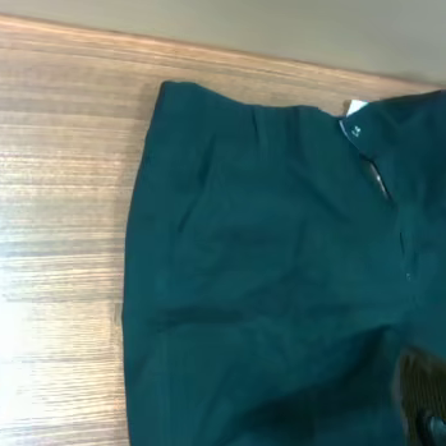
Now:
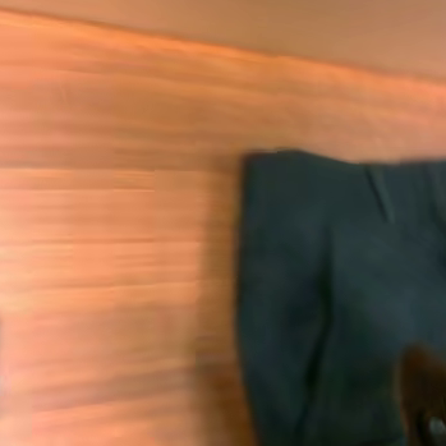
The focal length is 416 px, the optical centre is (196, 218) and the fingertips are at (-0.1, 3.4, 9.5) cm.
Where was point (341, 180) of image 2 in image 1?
[229, 116]
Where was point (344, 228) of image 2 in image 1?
[225, 144]
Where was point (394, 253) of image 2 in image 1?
[260, 166]
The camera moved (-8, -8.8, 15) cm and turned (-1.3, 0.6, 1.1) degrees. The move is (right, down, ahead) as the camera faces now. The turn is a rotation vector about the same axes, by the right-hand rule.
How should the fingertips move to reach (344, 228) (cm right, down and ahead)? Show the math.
Same point in image 1: (225, 144)
Lens distortion: small
Corrected for the turn = (225, 144) rotated by (1.3, -0.6, -1.1) degrees = (219, 134)
Shift in x = 219 - 344 = -125 px
Pixels from centre = 219 - 196 = 23 px
Depth = (focal length * move right - pixels from centre * move ahead) / shift = (416 * (-8) - 23 * 15) / (-125) = (-3328 - 345) / (-125) = -3673 / (-125) = 29.4 cm
Right of the camera = (x - centre x) * depth / focal length = (344 - 196) * 29.4 / 416 = 10.5 cm
Down from the camera = (y - centre y) * depth / focal length = (228 - 218) * 29.4 / 416 = 0.7 cm
Offset = (right, down, depth) - fingertips = (10.5, 0.7, 29.4) - (-0.1, 3.4, 9.5) = (10.6, -2.7, 19.9) cm
Between the fingers? no
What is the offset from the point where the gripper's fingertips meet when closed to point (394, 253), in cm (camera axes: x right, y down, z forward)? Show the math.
Same point in image 1: (260, 166)
Lens distortion: small
Corrected for the turn = (260, 166) rotated by (1.3, -0.6, -1.1) degrees = (255, 155)
Shift in x = 255 - 394 = -139 px
Pixels from centre = 255 - 196 = 59 px
Depth = (focal length * move right - pixels from centre * move ahead) / shift = (416 * (-8) - 59 * 15) / (-139) = (-3328 - 885) / (-139) = -4213 / (-139) = 30.3 cm
Right of the camera = (x - centre x) * depth / focal length = (394 - 196) * 30.3 / 416 = 14.4 cm
Down from the camera = (y - centre y) * depth / focal length = (253 - 218) * 30.3 / 416 = 2.5 cm
Offset = (right, down, depth) - fingertips = (14.4, 2.5, 30.3) - (-0.1, 3.4, 9.5) = (14.5, -0.9, 20.8) cm
Between the fingers? no
